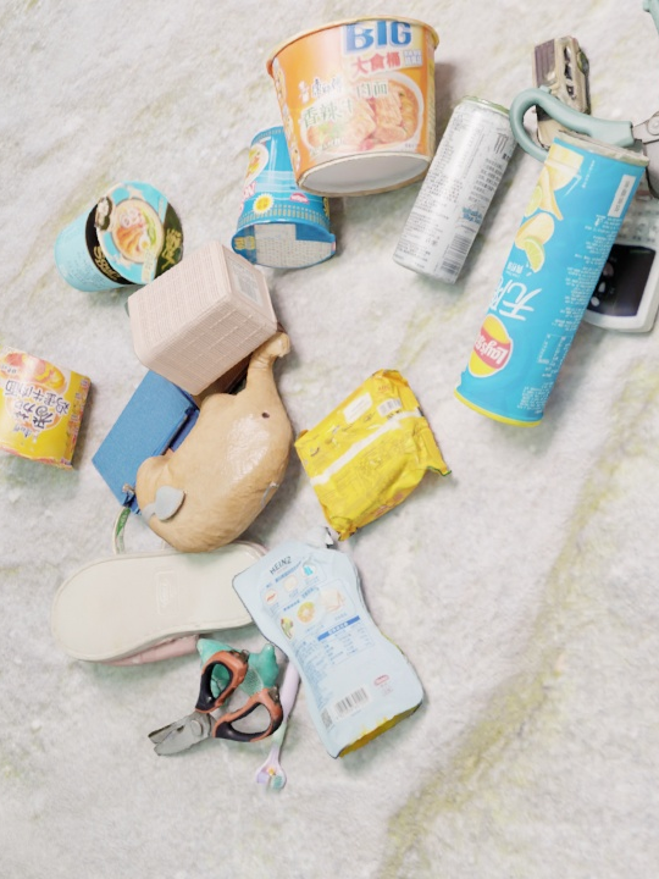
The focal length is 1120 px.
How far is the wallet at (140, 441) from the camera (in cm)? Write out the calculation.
Opposite edges: (177, 386), (109, 489)
Real size across the view ~ 12.9 cm
Size in pixels = sqrt((177 - 109)**2 + (489 - 386)**2) = 123 px
Depth = focal length * real size / size in pixels = 1120 * 12.9 / 123 = 117.5 cm
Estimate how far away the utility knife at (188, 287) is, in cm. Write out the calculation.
Opposite edges: (127, 303), (260, 273)
Real size across the view ~ 14.3 cm
Size in pixels = sqrt((260 - 127)**2 + (303 - 273)**2) = 136 px
Depth = focal length * real size / size in pixels = 1120 * 14.3 / 136 = 117.8 cm
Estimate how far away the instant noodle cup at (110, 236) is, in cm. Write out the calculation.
Opposite edges: (54, 242), (183, 241)
Real size across the view ~ 14.0 cm
Size in pixels = sqrt((183 - 54)**2 + (242 - 241)**2) = 129 px
Depth = focal length * real size / size in pixels = 1120 * 14.0 / 129 = 121.6 cm
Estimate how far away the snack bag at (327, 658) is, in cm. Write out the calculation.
Opposite edges: (277, 546), (383, 732)
Real size across the view ~ 18.7 cm
Size in pixels = sqrt((383 - 277)**2 + (732 - 546)**2) = 214 px
Depth = focal length * real size / size in pixels = 1120 * 18.7 / 214 = 97.9 cm
